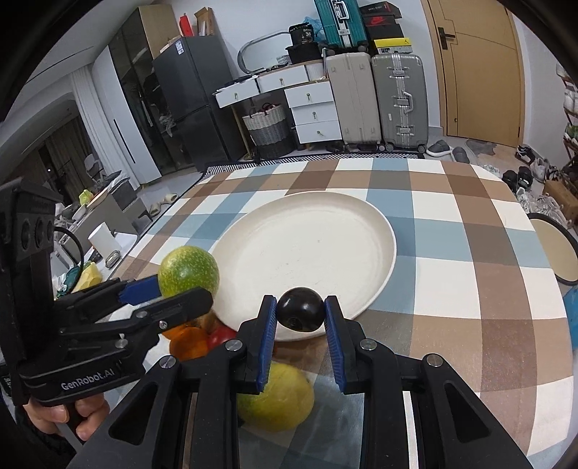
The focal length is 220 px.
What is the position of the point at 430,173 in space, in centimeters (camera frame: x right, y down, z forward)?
(23.5, -13.7, 33.2)

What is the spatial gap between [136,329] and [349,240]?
0.231 meters

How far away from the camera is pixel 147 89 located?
1.793 m

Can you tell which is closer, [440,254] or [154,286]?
[154,286]

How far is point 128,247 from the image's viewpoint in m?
0.655

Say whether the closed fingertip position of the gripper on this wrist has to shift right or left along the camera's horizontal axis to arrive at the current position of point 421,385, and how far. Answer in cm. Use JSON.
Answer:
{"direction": "right", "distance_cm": 4.4}

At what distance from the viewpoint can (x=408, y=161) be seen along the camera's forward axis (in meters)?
0.378

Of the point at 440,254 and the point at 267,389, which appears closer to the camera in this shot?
the point at 267,389

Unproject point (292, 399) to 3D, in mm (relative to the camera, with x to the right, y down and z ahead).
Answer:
(-4, 94, 116)

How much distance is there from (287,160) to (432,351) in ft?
6.674

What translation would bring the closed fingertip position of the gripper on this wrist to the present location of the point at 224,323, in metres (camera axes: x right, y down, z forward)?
(-0.070, 0.032, 0.057)

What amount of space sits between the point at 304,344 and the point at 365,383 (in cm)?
13.2

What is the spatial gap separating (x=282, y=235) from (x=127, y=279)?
0.327 meters

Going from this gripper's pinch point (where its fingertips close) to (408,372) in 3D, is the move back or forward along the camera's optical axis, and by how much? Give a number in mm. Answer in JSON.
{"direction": "back", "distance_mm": 63}

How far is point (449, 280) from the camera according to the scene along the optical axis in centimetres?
18.7

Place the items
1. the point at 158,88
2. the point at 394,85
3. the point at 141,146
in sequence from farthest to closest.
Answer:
the point at 141,146 > the point at 158,88 > the point at 394,85

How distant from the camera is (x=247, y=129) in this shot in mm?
2107

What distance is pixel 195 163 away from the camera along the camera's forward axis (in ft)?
7.847

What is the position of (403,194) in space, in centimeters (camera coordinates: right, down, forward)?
(15.9, -8.4, 30.6)

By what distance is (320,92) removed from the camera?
4.686 feet

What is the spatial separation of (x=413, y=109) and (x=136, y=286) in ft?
5.791

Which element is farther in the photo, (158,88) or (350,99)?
(158,88)

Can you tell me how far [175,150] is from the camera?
2.467m

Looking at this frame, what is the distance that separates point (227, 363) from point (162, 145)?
3.423 m

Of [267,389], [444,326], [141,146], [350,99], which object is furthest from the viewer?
[141,146]

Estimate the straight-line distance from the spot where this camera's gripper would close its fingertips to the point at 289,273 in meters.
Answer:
0.122

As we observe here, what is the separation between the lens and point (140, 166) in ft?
9.072
